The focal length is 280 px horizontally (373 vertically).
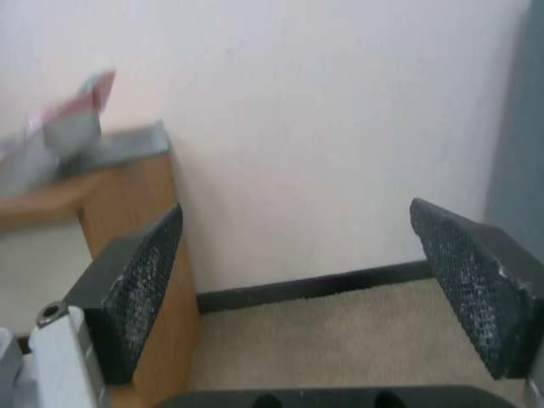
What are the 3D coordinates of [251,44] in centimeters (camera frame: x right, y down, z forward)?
(-4.8, -26.9, 61.6)

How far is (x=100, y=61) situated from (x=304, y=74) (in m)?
0.461

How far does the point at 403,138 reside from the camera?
0.705 metres

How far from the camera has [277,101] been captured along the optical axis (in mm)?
659

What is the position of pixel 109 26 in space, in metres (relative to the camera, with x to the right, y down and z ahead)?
(-0.354, -0.288, 0.588)

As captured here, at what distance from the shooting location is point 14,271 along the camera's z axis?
39.0cm

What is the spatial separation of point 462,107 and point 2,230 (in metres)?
0.928

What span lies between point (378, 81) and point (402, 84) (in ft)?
0.205

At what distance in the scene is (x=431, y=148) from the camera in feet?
2.360

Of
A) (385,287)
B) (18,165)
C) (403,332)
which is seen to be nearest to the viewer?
(18,165)

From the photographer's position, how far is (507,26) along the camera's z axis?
24.95 inches

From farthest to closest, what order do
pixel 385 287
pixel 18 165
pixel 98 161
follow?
1. pixel 385 287
2. pixel 98 161
3. pixel 18 165

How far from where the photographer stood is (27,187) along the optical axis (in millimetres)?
384

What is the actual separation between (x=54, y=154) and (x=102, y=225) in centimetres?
9.4

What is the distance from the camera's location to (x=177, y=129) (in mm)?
664

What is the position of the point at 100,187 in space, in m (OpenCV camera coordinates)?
(-0.254, -0.018, 0.402)

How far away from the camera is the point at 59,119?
0.341m

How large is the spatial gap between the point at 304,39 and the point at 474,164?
0.535m

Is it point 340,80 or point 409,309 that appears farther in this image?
point 409,309

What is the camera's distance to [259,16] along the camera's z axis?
600 mm

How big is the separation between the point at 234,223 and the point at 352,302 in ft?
1.252

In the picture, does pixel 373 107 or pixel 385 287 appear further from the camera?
pixel 385 287
